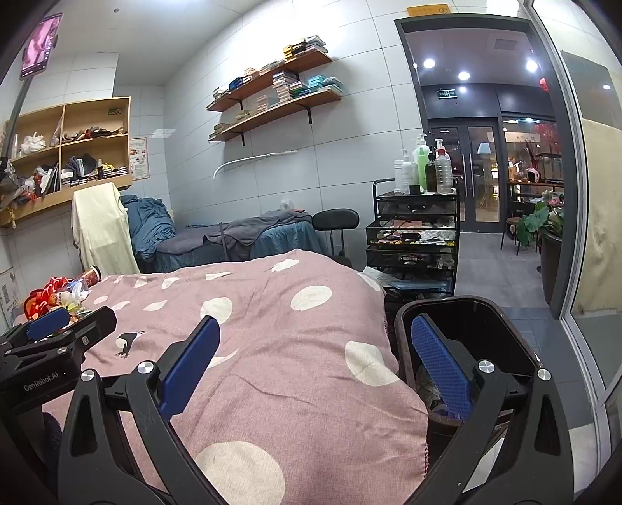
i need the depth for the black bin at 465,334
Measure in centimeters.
About 41 centimetres.
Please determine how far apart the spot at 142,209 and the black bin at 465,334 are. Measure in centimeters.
About 287 centimetres.
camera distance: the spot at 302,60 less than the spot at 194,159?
Yes.
